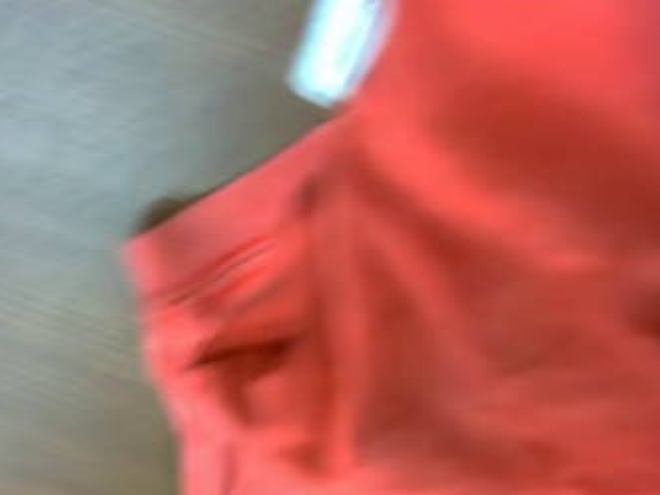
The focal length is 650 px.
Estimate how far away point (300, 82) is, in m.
0.14
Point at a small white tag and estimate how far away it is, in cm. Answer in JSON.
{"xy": [349, 22], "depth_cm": 12.6}
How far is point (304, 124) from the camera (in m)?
0.14
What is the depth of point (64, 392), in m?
0.23
